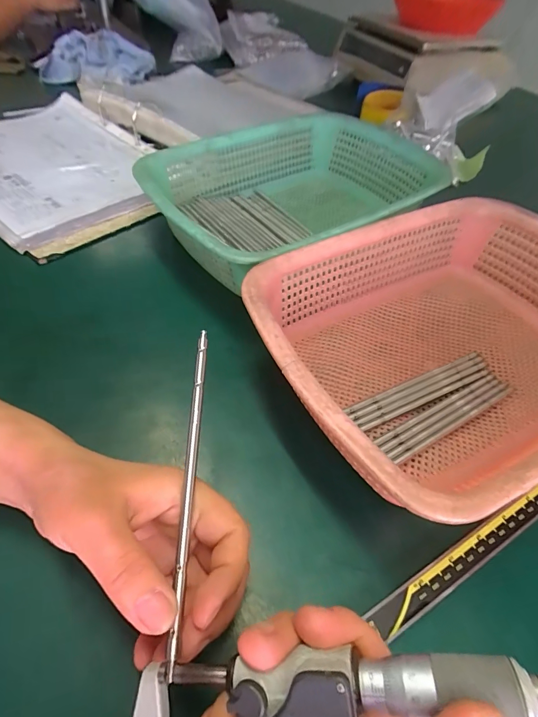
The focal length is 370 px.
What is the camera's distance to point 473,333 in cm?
35.1

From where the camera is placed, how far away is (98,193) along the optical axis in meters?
0.438

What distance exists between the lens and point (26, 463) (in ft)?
0.619

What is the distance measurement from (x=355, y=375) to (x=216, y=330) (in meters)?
0.132

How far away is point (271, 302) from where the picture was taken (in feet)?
0.940

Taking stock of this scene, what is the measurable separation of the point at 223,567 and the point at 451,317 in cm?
30.6

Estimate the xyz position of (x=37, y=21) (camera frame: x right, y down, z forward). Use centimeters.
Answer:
(-43.9, -64.0, 71.2)

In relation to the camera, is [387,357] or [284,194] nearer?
[387,357]

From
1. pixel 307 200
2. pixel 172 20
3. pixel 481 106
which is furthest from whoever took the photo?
pixel 172 20

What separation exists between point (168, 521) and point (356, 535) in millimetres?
125

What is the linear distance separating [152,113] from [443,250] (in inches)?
16.90

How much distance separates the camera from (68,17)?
29.71 inches

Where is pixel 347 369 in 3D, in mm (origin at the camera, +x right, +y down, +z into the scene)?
(66, 10, 316)

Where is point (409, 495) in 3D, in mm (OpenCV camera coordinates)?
(69, 67, 183)

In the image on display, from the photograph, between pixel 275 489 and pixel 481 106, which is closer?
pixel 275 489

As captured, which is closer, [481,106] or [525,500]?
[525,500]

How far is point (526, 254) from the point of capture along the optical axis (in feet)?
1.159

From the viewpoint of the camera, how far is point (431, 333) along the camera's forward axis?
35.2cm

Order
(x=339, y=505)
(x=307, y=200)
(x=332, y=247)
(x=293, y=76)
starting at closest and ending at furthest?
(x=339, y=505) → (x=332, y=247) → (x=307, y=200) → (x=293, y=76)

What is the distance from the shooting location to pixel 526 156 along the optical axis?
1.117m

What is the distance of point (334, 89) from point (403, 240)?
23.85 inches

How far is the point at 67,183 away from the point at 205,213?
175 millimetres

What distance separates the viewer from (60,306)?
351mm
